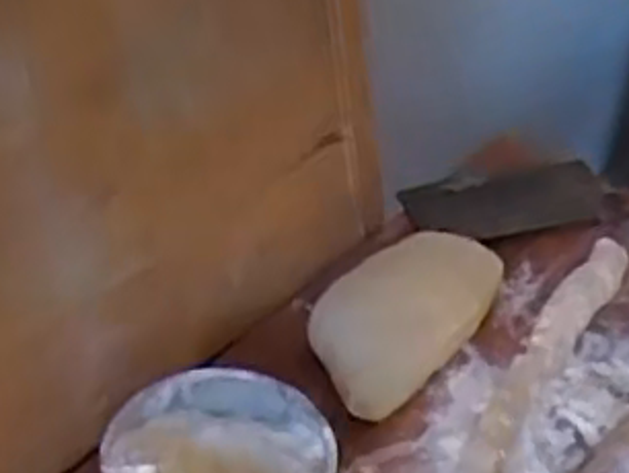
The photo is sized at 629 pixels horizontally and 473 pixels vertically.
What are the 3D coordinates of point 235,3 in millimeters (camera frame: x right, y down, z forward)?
(-57, -169, 872)

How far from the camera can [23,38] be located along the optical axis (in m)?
0.717

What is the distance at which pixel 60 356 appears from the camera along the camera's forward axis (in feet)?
2.605

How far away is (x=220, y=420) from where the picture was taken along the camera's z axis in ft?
2.637

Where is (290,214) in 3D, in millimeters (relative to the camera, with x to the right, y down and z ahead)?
(-19, -17, 942)

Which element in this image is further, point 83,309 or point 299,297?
point 299,297

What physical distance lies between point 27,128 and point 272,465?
0.868 ft

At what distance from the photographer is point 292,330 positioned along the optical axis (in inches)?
37.67

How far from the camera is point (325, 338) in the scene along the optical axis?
0.862 metres

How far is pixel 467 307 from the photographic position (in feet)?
2.993

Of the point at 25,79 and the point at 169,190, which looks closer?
the point at 25,79

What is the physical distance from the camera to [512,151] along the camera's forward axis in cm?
114.9

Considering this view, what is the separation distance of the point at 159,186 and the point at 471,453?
0.289 metres

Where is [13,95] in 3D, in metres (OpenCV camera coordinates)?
(-0.180, -0.084, 0.714)

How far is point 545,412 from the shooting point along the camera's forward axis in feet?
2.881

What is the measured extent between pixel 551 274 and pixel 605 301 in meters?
0.055

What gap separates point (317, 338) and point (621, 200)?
35.0cm

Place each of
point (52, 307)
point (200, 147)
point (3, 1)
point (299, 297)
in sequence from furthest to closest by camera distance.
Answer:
point (299, 297) > point (200, 147) > point (52, 307) > point (3, 1)

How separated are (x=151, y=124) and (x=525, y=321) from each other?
0.342 m

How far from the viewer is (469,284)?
935mm

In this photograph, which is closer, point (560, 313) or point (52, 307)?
point (52, 307)

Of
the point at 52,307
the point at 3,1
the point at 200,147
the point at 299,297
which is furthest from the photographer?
the point at 299,297

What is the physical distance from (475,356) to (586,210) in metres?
0.225
